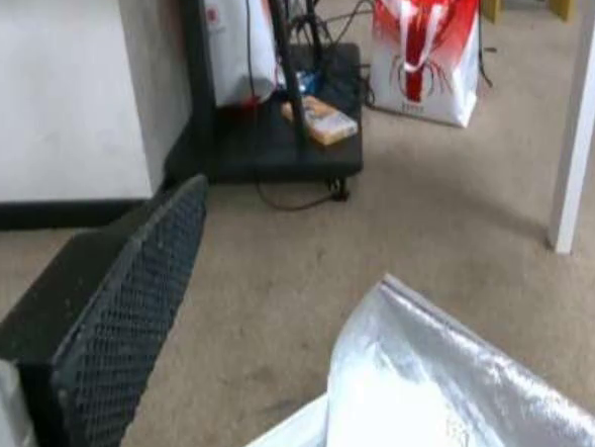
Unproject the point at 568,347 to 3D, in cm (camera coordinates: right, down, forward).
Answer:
(40.6, 14.1, 69.9)

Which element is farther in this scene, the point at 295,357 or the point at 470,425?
the point at 295,357

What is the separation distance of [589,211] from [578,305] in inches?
10.16

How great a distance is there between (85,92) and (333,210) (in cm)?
49.1

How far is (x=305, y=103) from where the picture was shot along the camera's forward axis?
116.0 cm

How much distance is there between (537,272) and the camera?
0.833 meters

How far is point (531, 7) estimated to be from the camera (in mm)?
2089

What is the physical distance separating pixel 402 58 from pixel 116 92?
68.9 centimetres

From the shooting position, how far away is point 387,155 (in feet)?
3.846

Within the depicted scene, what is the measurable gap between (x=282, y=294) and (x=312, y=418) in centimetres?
55.2

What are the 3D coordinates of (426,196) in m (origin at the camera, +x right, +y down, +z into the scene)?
(0.278, -0.043, 1.030)

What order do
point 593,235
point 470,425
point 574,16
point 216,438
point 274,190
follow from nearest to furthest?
1. point 470,425
2. point 216,438
3. point 593,235
4. point 274,190
5. point 574,16

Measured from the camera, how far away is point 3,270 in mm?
969

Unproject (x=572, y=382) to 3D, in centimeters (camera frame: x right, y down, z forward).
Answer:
(38.3, 16.8, 65.1)

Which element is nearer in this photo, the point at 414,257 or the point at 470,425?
the point at 470,425

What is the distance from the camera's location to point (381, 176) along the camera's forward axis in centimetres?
110.4

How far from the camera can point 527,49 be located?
1684mm

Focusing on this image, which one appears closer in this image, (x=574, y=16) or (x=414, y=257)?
(x=414, y=257)

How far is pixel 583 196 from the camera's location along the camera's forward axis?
3.215ft

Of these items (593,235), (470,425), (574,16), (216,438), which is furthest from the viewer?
(574,16)

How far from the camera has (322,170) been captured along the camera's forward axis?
1012mm

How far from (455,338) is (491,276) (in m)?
0.547

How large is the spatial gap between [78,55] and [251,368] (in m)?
0.520
